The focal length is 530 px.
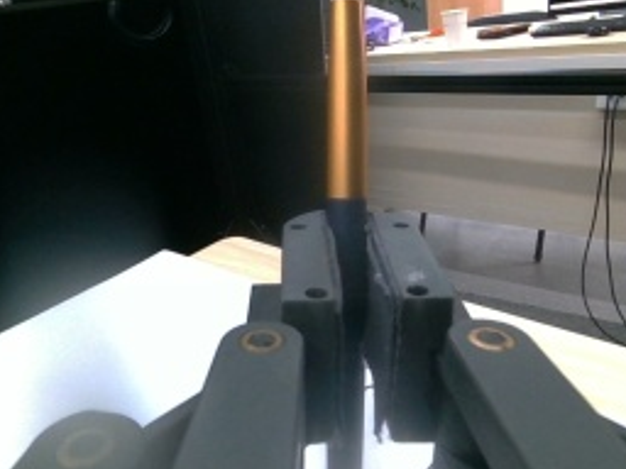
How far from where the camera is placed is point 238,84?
1.49 metres

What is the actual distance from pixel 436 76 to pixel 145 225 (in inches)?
36.82

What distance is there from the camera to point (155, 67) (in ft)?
5.05

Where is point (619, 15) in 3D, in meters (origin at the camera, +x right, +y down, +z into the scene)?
(0.821, -0.587, 1.422)

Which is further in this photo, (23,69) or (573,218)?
(573,218)

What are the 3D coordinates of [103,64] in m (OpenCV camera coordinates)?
(-0.567, -0.461, 1.414)

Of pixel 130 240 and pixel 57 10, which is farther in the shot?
pixel 130 240

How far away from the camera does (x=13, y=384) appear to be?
437 millimetres

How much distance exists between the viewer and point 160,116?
156.9cm

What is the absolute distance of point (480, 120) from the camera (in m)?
1.47

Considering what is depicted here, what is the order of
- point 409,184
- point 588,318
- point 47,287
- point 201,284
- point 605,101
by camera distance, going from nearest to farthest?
point 201,284 → point 605,101 → point 47,287 → point 588,318 → point 409,184

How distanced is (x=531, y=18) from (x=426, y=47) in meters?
0.46

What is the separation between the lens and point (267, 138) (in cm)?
150.6

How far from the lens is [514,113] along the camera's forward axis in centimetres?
139.7

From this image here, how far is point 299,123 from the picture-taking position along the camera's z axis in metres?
1.40

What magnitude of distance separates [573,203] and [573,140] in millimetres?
171

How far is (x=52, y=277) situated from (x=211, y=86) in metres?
0.68

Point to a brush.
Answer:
[346, 89]
